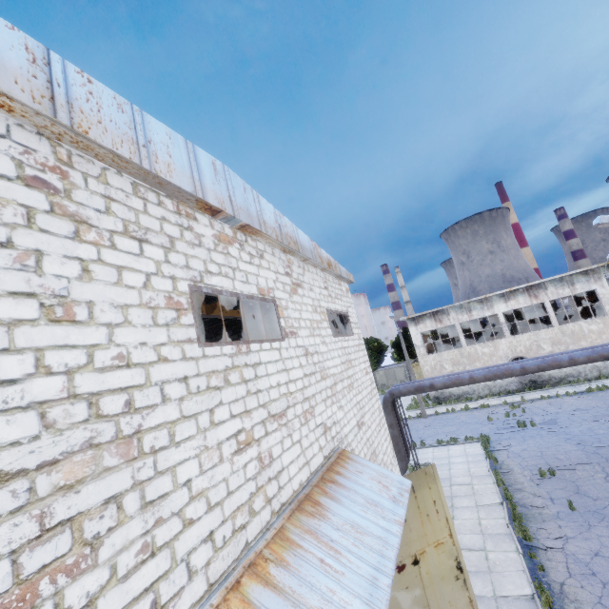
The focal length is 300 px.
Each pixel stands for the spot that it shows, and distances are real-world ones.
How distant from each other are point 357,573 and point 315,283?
7.69 m

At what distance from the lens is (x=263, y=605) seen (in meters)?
3.69

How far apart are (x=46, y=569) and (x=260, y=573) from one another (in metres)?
2.65

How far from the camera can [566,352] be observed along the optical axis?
14.4m

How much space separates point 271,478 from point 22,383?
4.03m

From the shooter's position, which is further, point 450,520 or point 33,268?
point 450,520

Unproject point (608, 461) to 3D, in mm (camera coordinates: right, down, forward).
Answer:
(14275, 7394, 14297)

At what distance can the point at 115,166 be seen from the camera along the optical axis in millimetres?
4199

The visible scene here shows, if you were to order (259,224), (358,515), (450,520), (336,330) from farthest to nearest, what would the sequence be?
(336,330), (450,520), (259,224), (358,515)

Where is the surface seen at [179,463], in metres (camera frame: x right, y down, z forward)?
(-1.56, 1.99, 3.80)

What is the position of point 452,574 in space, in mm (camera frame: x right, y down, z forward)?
(3848, 7015, 7918)

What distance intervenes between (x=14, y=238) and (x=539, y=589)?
13.8 metres

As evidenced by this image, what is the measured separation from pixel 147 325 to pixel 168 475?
1.84 m

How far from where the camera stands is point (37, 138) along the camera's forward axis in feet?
11.2

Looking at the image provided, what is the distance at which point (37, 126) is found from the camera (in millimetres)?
3379

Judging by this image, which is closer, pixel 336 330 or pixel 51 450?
pixel 51 450

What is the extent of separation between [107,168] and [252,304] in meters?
10.8

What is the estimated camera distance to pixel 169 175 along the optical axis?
15.7 ft

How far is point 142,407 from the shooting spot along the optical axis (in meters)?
3.58

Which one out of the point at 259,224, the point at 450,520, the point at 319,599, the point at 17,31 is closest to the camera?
the point at 17,31

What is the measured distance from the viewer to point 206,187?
5.64 meters

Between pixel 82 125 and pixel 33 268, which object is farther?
pixel 82 125

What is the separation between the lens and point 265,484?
5117 mm
